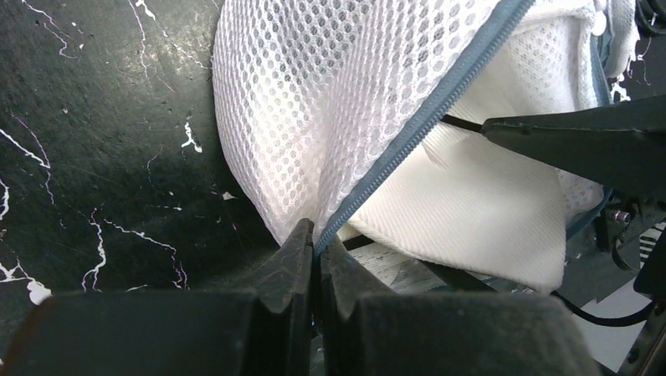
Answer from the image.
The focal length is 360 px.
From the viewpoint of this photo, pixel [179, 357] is 30 millimetres away.
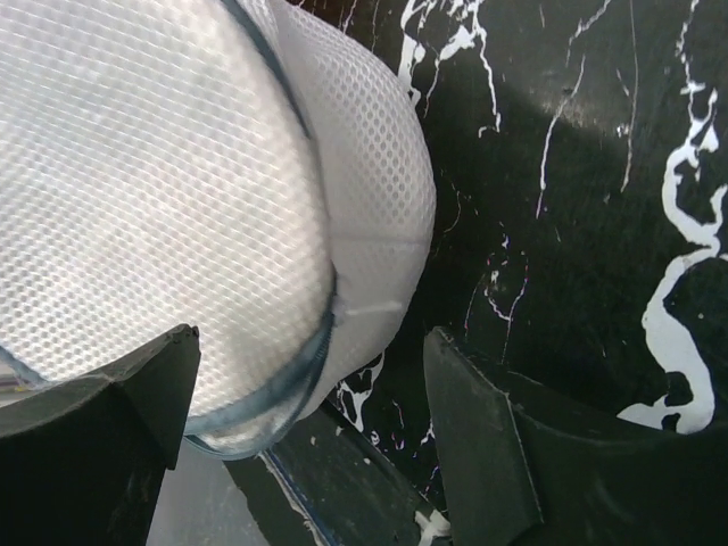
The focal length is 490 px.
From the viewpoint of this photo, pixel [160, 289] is 157 millimetres away.
